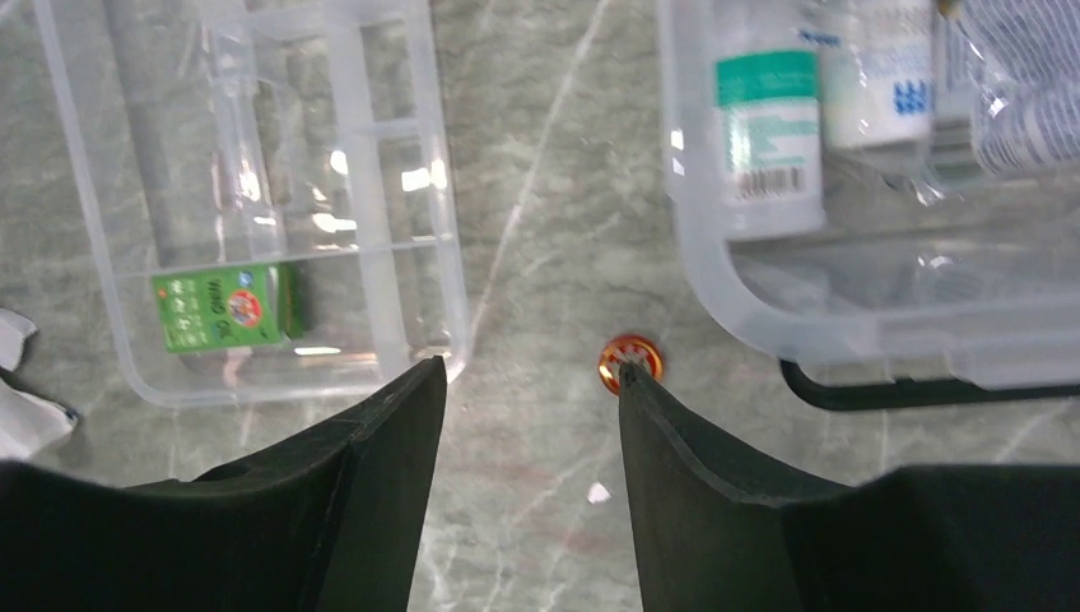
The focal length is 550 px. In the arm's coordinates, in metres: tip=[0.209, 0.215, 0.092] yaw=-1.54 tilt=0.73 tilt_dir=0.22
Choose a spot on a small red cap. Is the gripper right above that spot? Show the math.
Small red cap: at (628, 349)
Spot straight below the gripper: (572, 317)
Error right in the image: about 0.024 m
Error up in the image: about -0.013 m
Image right, in the arm's axes = (cos(yaw), sin(yaw)) = (cos(-1.54), sin(-1.54)) = (0.031, -1.000)
Image up, in the arm's axes = (-sin(yaw), cos(yaw)) = (1.000, 0.031)
Move = error right * image right + error up * image up = 0.024 * (0.031, -1.000) + (-0.013) * (1.000, 0.031) = (-0.012, -0.024) m
Target = tip + move = (0.209, 0.215) + (-0.012, -0.024) = (0.197, 0.191) m
Length of the move = sqrt((-0.012)^2 + (-0.024)^2) = 0.027 m
Lined up (within 0.02 m)? 0.027 >= 0.02, so no
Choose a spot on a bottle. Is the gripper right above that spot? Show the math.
Bottle: at (767, 109)
Spot straight below the gripper: (572, 317)
Error right in the image: about 0.065 m
Error up in the image: about 0.073 m
Image right, in the arm's axes = (cos(yaw), sin(yaw)) = (cos(-1.54), sin(-1.54)) = (0.031, -1.000)
Image up, in the arm's axes = (-sin(yaw), cos(yaw)) = (1.000, 0.031)
Move = error right * image right + error up * image up = 0.065 * (0.031, -1.000) + 0.073 * (1.000, 0.031) = (0.075, -0.063) m
Target = tip + move = (0.209, 0.215) + (0.075, -0.063) = (0.284, 0.152) m
Length of the move = sqrt(0.075^2 + (-0.063)^2) = 0.098 m
Lined up (within 0.02 m)? 0.098 >= 0.02, so no
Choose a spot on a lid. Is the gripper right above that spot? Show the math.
Lid: at (252, 111)
Spot straight below the gripper: (572, 317)
Error right in the image: about -0.137 m
Error up in the image: about 0.087 m
Image right, in the arm's axes = (cos(yaw), sin(yaw)) = (cos(-1.54), sin(-1.54)) = (0.031, -1.000)
Image up, in the arm's axes = (-sin(yaw), cos(yaw)) = (1.000, 0.031)
Move = error right * image right + error up * image up = -0.137 * (0.031, -1.000) + 0.087 * (1.000, 0.031) = (0.083, 0.140) m
Target = tip + move = (0.209, 0.215) + (0.083, 0.140) = (0.292, 0.355) m
Length of the move = sqrt(0.083^2 + 0.140^2) = 0.163 m
Lined up (within 0.02 m)? 0.163 >= 0.02, so no
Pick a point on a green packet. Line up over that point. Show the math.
Green packet: at (227, 306)
Spot straight below the gripper: (572, 317)
Error right in the image: about -0.140 m
Error up in the image: about 0.005 m
Image right, in the arm's axes = (cos(yaw), sin(yaw)) = (cos(-1.54), sin(-1.54)) = (0.031, -1.000)
Image up, in the arm's axes = (-sin(yaw), cos(yaw)) = (1.000, 0.031)
Move = error right * image right + error up * image up = -0.140 * (0.031, -1.000) + 0.005 * (1.000, 0.031) = (0.001, 0.140) m
Target = tip + move = (0.209, 0.215) + (0.001, 0.140) = (0.210, 0.355) m
Length of the move = sqrt(0.001^2 + 0.140^2) = 0.140 m
Lined up before the move (within 0.02 m)? 0.140 >= 0.02, so no
